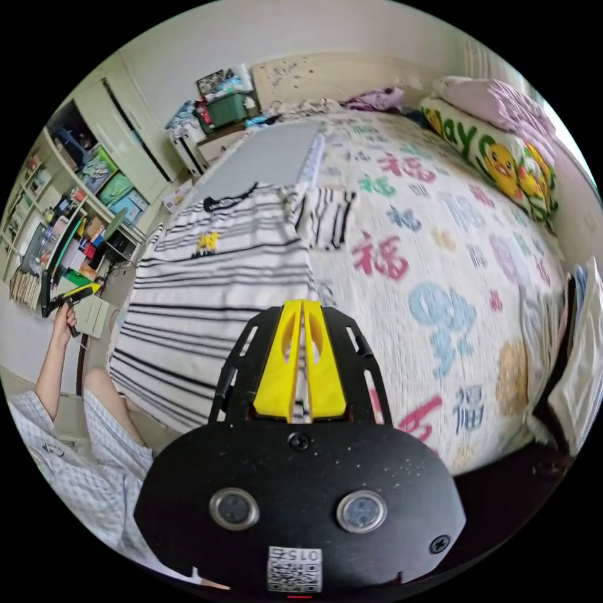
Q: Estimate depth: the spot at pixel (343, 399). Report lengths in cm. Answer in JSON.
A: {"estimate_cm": 6.2}
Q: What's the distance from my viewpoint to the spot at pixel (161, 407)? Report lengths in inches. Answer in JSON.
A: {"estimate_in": 10.5}
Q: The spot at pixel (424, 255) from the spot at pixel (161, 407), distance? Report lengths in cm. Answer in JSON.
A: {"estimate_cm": 64.0}
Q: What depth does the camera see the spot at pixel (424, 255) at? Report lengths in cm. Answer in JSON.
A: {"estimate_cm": 30.5}
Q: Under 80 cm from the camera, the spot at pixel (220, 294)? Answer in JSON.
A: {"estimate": true}
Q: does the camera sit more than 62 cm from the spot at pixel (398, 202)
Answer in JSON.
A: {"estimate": false}
